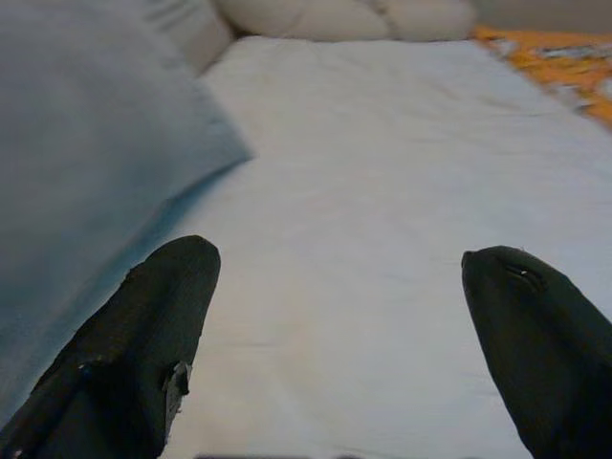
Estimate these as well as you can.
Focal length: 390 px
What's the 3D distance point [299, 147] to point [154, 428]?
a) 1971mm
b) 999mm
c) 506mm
c
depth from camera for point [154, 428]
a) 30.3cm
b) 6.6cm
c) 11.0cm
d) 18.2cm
b
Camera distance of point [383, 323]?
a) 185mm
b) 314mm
b
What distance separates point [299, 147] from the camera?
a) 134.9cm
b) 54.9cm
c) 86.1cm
b
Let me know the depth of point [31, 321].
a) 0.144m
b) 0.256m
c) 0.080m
b
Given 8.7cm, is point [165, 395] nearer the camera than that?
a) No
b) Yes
b
